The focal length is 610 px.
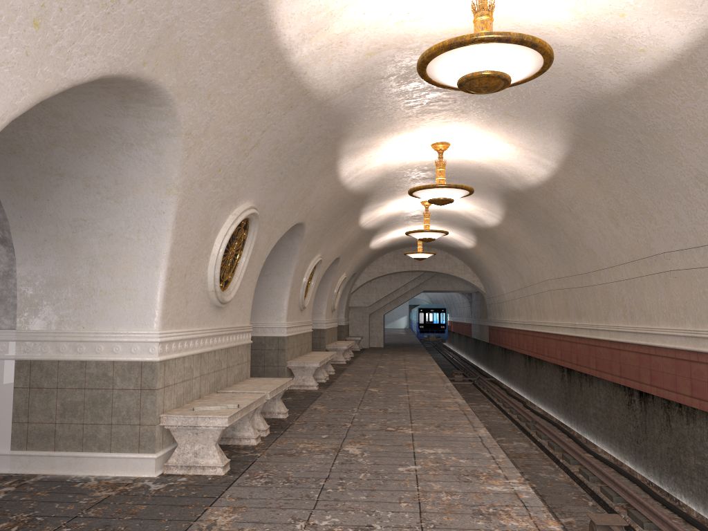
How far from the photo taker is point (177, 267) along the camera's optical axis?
557 cm

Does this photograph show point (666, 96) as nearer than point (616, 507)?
Yes

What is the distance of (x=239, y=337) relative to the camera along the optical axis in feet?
26.2

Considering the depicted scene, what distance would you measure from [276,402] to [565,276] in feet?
22.7

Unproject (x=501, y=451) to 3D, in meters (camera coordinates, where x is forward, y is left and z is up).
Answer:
(6.22, -1.50, -1.89)

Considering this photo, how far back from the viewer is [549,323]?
563 inches

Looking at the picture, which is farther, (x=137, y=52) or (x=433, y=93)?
(x=433, y=93)

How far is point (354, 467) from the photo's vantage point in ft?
18.2

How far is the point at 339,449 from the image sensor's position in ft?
20.7

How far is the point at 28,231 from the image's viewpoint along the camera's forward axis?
5325 mm

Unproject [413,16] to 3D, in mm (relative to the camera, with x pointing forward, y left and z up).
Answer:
(5287, -516, 2149)

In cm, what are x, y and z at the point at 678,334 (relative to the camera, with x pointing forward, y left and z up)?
(765, -405, -87)

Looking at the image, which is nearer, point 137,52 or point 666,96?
point 137,52

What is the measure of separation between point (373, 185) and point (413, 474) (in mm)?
6804

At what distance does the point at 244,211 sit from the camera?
6.70 m

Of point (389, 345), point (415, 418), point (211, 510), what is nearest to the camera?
point (211, 510)

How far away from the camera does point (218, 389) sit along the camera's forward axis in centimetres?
706

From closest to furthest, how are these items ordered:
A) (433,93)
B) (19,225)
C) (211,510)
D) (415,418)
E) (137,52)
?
(137,52)
(211,510)
(19,225)
(433,93)
(415,418)

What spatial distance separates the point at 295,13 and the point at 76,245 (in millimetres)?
2729

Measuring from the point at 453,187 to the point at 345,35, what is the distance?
161 inches

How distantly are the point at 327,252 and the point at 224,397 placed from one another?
7524 millimetres

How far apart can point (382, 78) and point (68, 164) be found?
3.23 meters

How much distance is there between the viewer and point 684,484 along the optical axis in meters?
7.80
